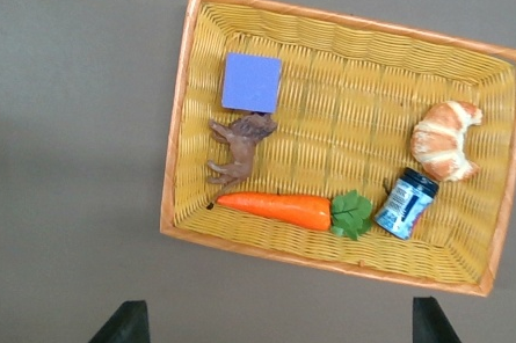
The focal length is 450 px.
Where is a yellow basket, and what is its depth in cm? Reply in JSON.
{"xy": [362, 79], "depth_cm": 56.0}
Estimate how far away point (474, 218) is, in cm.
54.3
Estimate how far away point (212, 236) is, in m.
0.506
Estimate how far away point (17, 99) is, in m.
0.560
